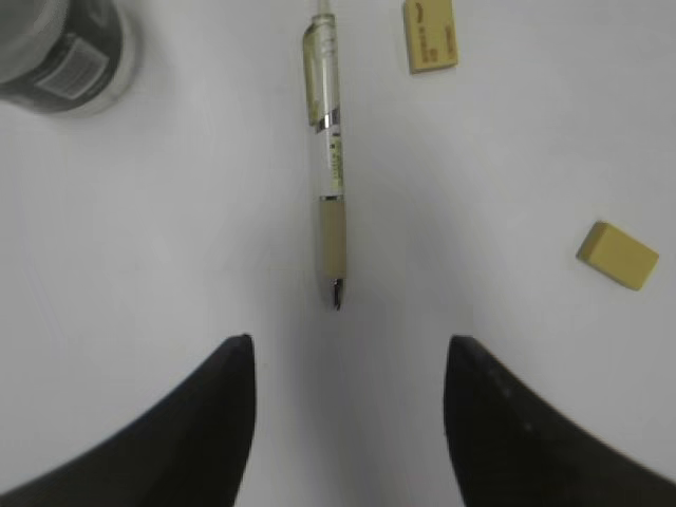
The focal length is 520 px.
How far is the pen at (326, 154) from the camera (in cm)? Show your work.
Real span ≈ 1.3 cm
Opposite edges: (314, 155), (341, 154)
Span in pixels = √((341 - 314)² + (155 - 154)²) = 27 px
Depth = focal length · real span / span in pixels = 520 · 1.3 / 27 = 25.0 cm
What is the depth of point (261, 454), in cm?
25.9
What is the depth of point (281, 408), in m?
0.258
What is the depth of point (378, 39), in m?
0.247
